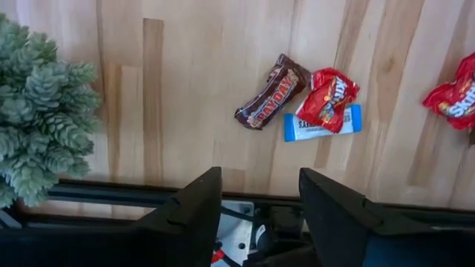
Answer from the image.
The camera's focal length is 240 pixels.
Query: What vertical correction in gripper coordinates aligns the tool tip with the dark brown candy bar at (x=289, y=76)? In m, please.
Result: up by 0.027 metres
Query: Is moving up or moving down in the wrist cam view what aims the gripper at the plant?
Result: up
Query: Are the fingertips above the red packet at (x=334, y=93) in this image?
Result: no
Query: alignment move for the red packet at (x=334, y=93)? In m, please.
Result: right by 0.093 metres; up by 0.010 metres
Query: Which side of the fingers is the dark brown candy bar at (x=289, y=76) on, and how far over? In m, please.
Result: right by 0.044 metres
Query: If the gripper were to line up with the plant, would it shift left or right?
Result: left
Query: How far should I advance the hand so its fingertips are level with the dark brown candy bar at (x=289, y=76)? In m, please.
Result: 0.171 metres
